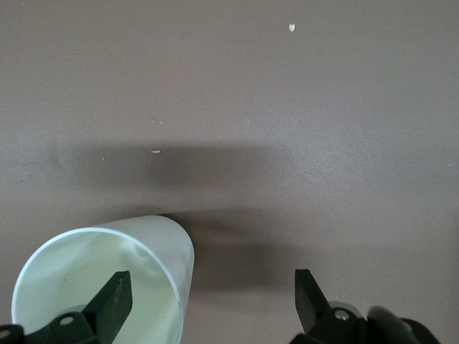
1. Locate the cup with one point. Not visible? Then just say 'none'.
(148, 244)
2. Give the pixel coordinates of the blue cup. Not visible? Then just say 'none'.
none
